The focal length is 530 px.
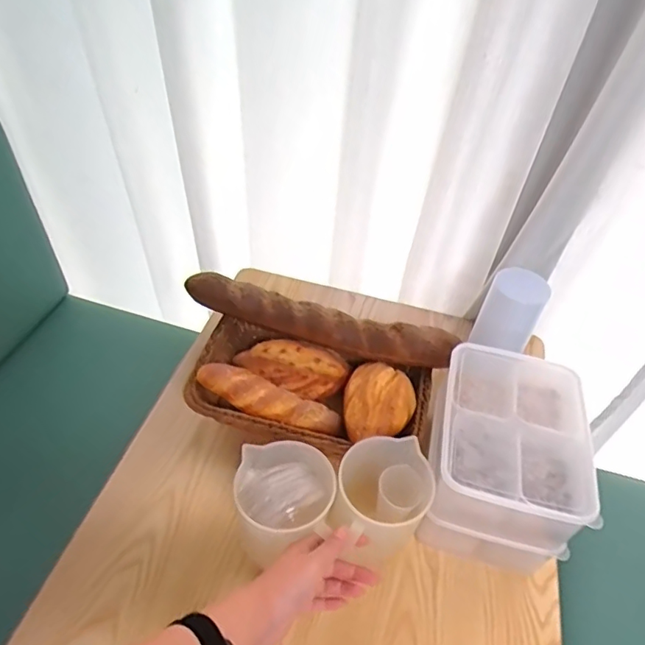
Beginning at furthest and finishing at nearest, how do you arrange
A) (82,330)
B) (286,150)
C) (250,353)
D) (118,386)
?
1. (118,386)
2. (82,330)
3. (286,150)
4. (250,353)

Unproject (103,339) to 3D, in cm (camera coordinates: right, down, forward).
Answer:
(-67.9, 5.1, 164.9)

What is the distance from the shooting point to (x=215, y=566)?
0.665m

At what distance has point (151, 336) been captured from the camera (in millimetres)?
1769

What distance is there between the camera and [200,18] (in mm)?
874

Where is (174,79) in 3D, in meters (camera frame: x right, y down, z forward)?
(-0.256, -0.421, 0.925)

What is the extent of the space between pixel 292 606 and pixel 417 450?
0.238m

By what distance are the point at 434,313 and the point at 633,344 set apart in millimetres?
368

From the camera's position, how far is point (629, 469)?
1.207 metres

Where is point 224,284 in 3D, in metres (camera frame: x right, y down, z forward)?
(-0.161, -0.062, 0.876)

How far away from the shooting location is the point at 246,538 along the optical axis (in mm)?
680

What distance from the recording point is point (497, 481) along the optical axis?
0.645m

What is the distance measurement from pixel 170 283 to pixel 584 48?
46.01 inches

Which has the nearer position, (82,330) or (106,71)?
(106,71)

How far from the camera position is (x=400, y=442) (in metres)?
0.652

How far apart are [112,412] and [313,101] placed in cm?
132.4

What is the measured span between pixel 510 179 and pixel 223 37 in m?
0.559

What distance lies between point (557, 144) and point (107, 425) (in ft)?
5.270

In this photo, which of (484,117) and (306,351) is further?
(306,351)

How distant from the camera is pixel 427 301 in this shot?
1.066 metres

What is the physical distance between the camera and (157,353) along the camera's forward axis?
184.5cm

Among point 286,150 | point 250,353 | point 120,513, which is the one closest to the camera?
point 120,513

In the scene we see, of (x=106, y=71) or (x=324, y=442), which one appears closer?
(x=324, y=442)
